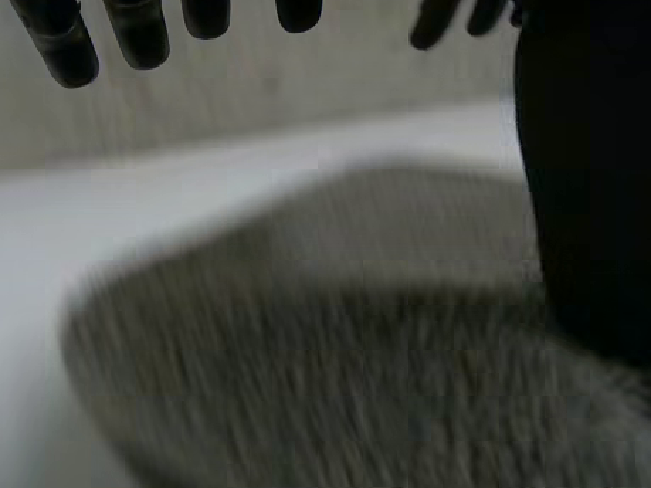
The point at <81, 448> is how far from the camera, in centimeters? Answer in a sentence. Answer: The point at <81, 448> is at a depth of 27.6 centimeters.
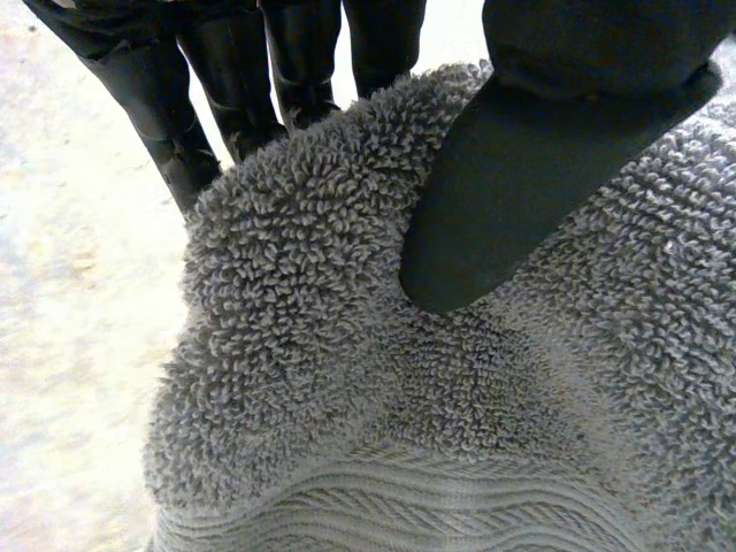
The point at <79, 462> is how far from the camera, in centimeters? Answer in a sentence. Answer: The point at <79, 462> is at a depth of 60.8 centimeters.
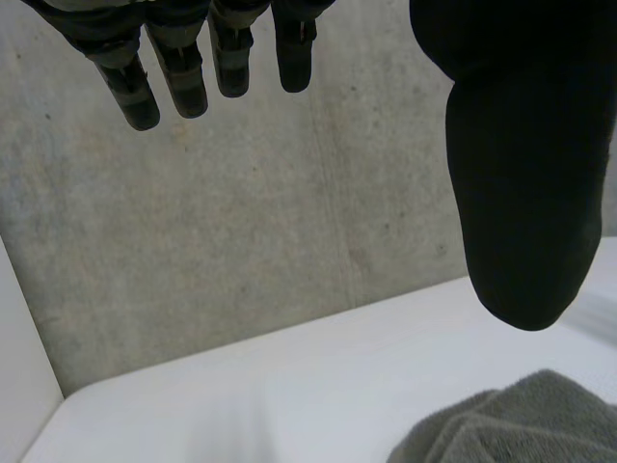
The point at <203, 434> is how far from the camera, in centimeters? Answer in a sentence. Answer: The point at <203, 434> is at a depth of 52.1 centimeters.
